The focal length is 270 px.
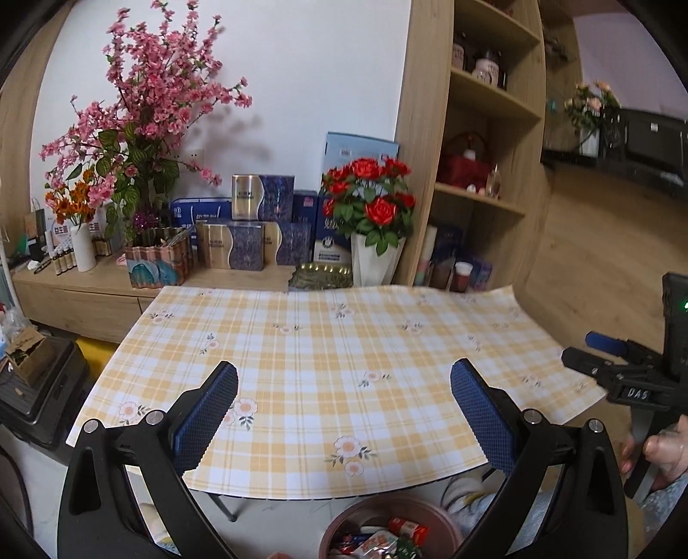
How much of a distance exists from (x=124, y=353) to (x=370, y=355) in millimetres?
536

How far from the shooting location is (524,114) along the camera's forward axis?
634 millimetres

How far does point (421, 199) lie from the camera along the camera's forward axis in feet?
2.413

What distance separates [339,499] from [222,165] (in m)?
1.111

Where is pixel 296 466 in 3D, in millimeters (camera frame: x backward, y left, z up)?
(-300, 63, -249)

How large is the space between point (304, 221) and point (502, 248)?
0.776 m

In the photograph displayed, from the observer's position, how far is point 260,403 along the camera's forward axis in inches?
15.40

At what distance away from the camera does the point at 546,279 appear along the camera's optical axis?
786mm

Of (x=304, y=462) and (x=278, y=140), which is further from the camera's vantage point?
(x=278, y=140)

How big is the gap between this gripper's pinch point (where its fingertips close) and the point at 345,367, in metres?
0.391

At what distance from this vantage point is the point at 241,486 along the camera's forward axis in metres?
0.254

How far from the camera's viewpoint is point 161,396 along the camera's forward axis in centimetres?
34.8

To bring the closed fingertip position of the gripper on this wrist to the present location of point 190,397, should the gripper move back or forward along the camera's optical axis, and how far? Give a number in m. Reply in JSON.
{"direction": "back", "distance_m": 0.054}

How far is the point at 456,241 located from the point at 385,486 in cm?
104.0

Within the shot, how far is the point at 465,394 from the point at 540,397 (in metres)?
0.567

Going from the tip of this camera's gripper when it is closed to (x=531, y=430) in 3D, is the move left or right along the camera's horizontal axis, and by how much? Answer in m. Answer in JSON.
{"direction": "right", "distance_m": 0.059}

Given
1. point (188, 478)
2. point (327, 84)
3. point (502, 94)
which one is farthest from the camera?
point (327, 84)

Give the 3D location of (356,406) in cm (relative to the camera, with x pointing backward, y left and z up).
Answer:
(-41.6, -2.4, -20.4)

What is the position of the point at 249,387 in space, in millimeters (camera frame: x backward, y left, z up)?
(-417, 162, -177)

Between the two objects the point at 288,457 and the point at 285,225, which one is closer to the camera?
the point at 288,457

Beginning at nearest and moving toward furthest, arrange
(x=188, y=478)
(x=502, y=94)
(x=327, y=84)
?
(x=188, y=478) → (x=502, y=94) → (x=327, y=84)

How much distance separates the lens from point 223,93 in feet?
2.111

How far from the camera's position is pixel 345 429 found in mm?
370

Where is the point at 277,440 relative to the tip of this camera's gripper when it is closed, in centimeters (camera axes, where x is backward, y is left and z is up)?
(-20.3, 9.6, -19.3)

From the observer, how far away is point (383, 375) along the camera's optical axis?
19.46 inches

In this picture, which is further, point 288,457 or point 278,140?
point 278,140

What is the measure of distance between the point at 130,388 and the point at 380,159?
101.6 centimetres
